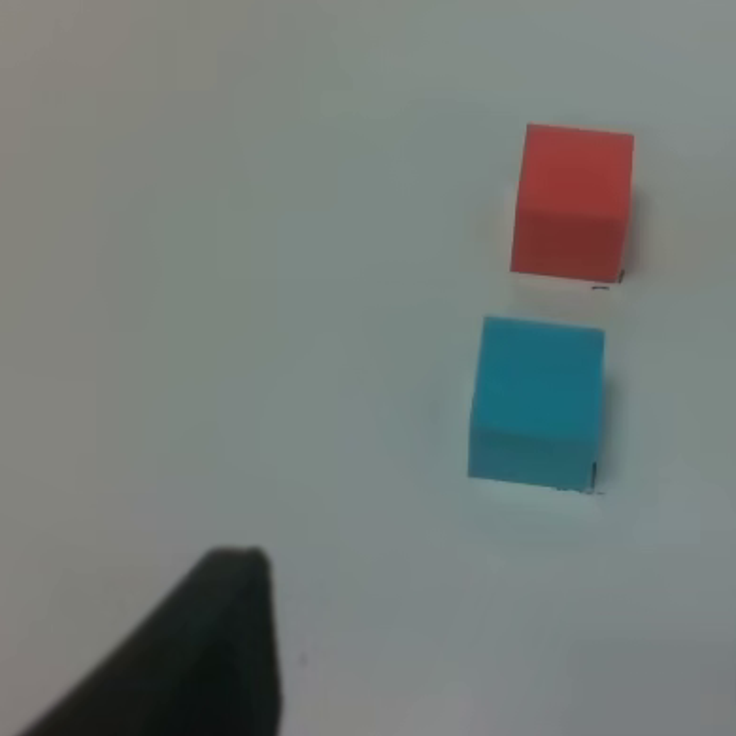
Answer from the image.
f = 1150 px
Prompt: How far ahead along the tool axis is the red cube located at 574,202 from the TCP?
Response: 29.1 cm.

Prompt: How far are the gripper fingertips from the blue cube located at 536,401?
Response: 24.9 cm.

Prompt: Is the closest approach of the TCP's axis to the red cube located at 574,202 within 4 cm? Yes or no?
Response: No.

